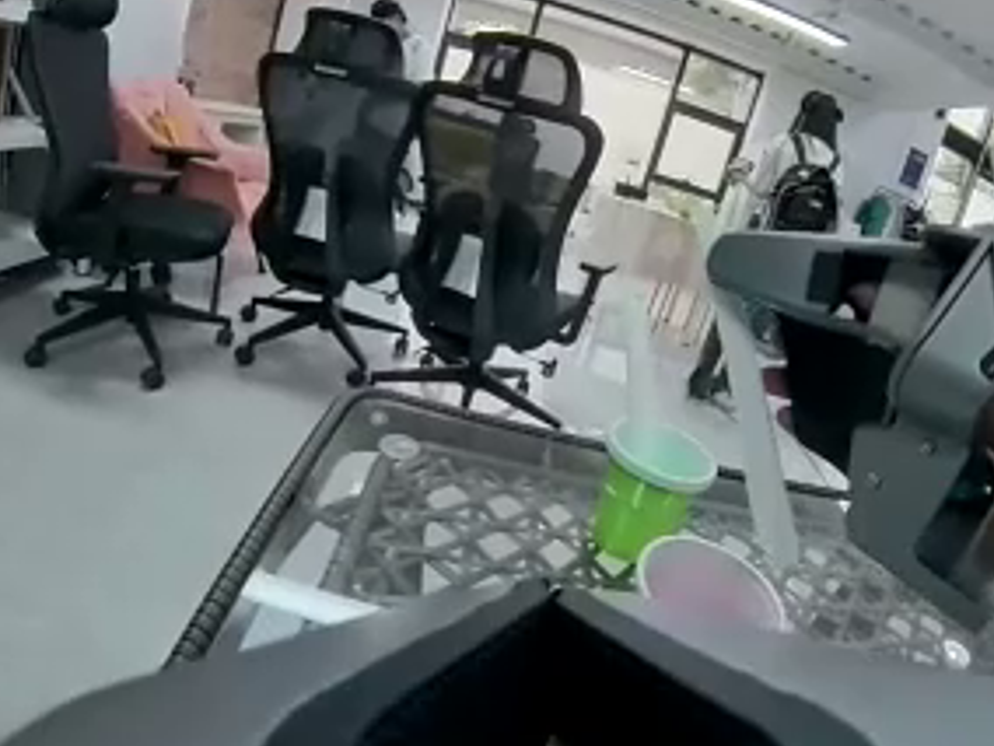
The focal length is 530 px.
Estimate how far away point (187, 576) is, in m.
0.90
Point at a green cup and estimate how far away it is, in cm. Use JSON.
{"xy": [659, 467], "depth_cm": 32.8}
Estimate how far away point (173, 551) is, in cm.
93.1
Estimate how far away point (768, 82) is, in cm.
464.7
